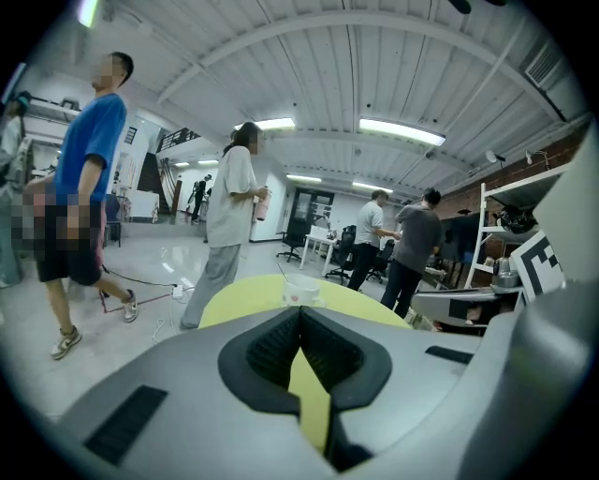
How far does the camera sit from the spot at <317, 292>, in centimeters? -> 36.7 centimeters
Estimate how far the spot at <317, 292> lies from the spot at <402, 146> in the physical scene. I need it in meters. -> 3.383 meters
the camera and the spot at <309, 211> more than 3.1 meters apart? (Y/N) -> Y
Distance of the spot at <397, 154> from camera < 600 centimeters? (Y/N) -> Y
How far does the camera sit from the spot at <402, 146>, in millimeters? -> 2184 millimeters
